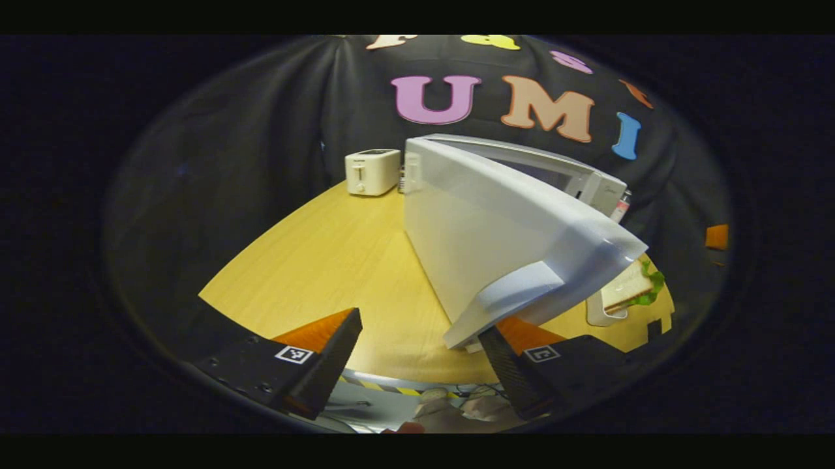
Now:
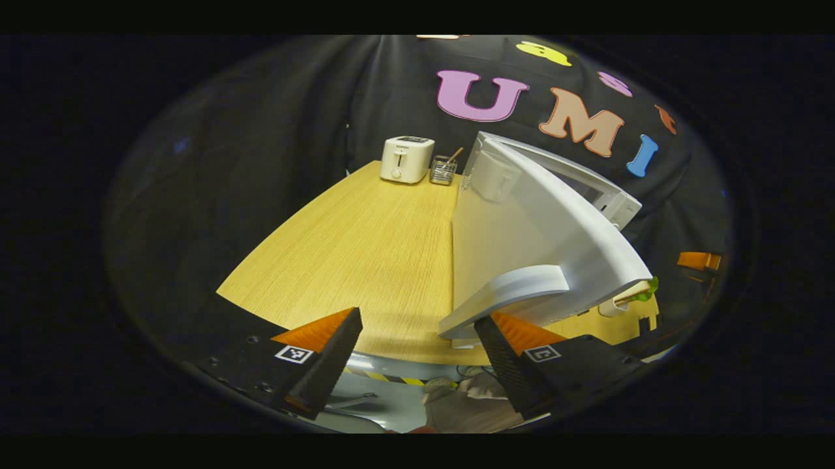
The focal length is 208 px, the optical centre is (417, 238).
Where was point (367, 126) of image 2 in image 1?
[338, 143]
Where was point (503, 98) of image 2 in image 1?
[458, 95]
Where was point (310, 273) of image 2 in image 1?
[261, 282]
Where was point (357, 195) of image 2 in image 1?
[318, 211]
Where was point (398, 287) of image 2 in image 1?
[329, 295]
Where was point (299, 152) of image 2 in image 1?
[276, 176]
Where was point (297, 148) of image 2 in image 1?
[273, 172]
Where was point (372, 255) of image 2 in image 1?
[314, 265]
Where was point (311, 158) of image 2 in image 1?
[288, 180]
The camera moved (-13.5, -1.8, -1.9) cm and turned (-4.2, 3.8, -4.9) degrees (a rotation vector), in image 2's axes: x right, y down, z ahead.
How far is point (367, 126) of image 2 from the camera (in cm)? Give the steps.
Match in image 1: (338, 143)
Lens distortion: too large to triangulate
Estimated depth ≈ 69.4 cm
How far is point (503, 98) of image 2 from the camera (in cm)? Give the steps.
Match in image 1: (458, 95)
Lens distortion: too large to triangulate
Estimated depth ≈ 52.1 cm
